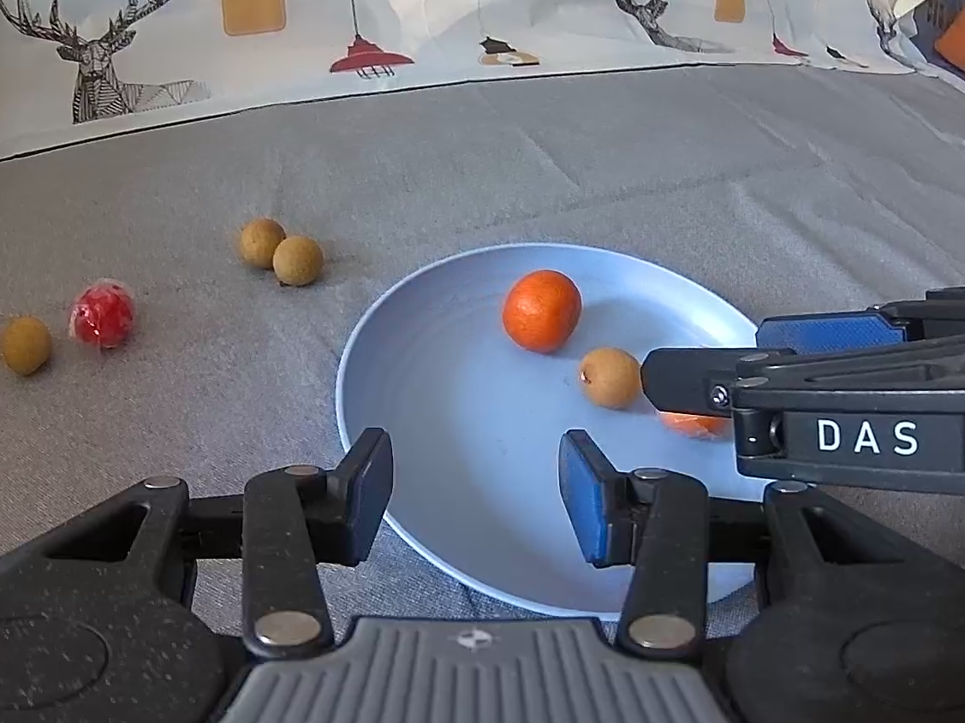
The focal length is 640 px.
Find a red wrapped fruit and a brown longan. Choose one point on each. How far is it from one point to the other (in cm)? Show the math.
Red wrapped fruit: at (104, 312), depth ~ 25.8 cm
Brown longan: at (610, 376), depth ~ 26.1 cm
Difference in the image plane ~ 22.9 cm
Depth difference = 26.1 - 25.8 = 0.3 cm
Distance = sqrt(difference in the image plane**2 + depth difference**2) = sqrt(22.9**2 + 0.3**2) = 22.9 cm
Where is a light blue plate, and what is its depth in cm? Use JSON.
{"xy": [429, 405], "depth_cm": 26.3}
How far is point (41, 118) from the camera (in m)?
0.44
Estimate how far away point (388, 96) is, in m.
0.52
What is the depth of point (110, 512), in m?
0.08
